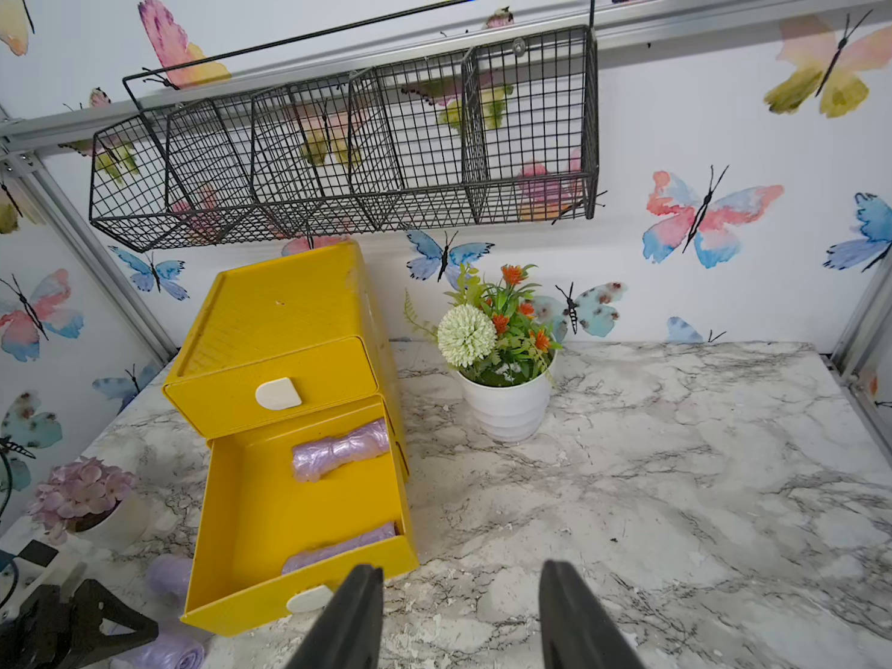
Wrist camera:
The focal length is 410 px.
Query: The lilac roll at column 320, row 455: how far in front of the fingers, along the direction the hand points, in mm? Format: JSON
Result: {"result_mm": 275}
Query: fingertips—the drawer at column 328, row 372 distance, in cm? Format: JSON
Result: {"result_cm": 32.3}
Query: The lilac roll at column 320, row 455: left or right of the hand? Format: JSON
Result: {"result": "left"}
